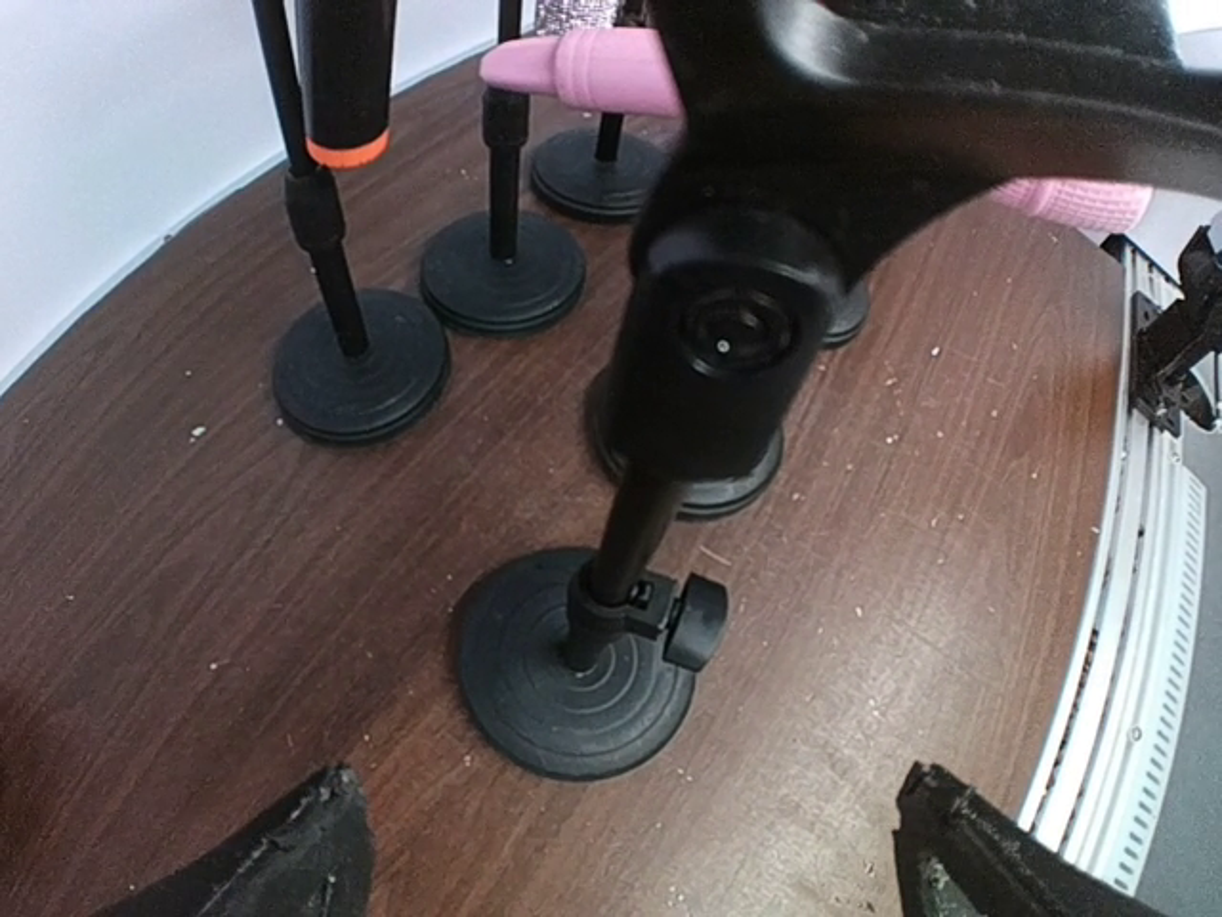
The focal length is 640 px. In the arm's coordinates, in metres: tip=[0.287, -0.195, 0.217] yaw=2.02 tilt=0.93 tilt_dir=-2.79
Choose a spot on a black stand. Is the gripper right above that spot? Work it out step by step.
Black stand: at (363, 362)
Going straight down, the gripper lands at: (578, 803)
Gap right in the image ~ -0.133 m
Gap up in the image ~ 0.222 m
Image right, in the arm's axes = (cos(yaw), sin(yaw)) = (cos(2.02), sin(2.02)) = (-0.434, 0.901)
Image up, in the arm's axes = (-sin(yaw), cos(yaw)) = (-0.901, -0.434)
Move = gap right * image right + gap up * image up = -0.133 * (-0.434, 0.901) + 0.222 * (-0.901, -0.434) = (-0.142, -0.216) m
New position = tip + move = (0.287, -0.195) + (-0.142, -0.216) = (0.145, -0.411) m
Distance to move = sqrt((-0.142)**2 + (-0.216)**2) = 0.258 m
Lined up (within 0.02 m)? 0.258 >= 0.02, so no
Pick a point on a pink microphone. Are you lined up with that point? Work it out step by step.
Pink microphone: at (596, 67)
Going straight down, the gripper lands at: (578, 803)
Gap right in the image ~ -0.014 m, ignoring height (the point only appears right of the landing spot because of the viewpoint)
Gap up in the image ~ 0.209 m
Image right, in the arm's axes = (cos(yaw), sin(yaw)) = (cos(2.02), sin(2.02)) = (-0.434, 0.901)
Image up, in the arm's axes = (-sin(yaw), cos(yaw)) = (-0.901, -0.434)
Move = gap right * image right + gap up * image up = -0.014 * (-0.434, 0.901) + 0.209 * (-0.901, -0.434) = (-0.182, -0.103) m
New position = tip + move = (0.287, -0.195) + (-0.182, -0.103) = (0.105, -0.298) m
Distance to move = sqrt((-0.182)**2 + (-0.103)**2) = 0.209 m
Lined up (within 0.02 m)? 0.209 >= 0.02, so no
